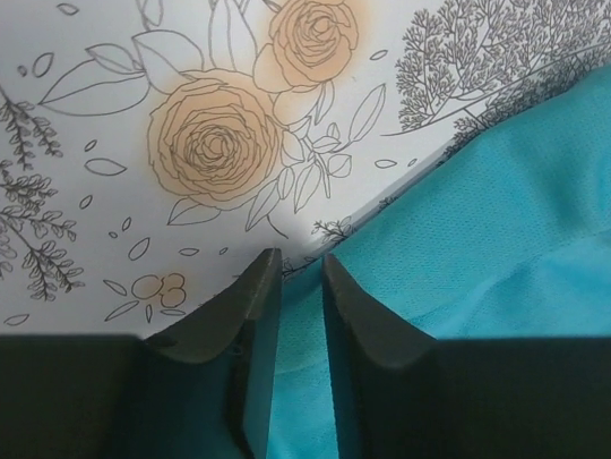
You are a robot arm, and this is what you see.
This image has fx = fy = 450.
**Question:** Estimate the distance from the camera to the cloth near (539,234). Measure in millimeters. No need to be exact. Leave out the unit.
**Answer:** 163

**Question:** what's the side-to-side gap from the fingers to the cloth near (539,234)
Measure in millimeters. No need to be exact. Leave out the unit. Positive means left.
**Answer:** -89

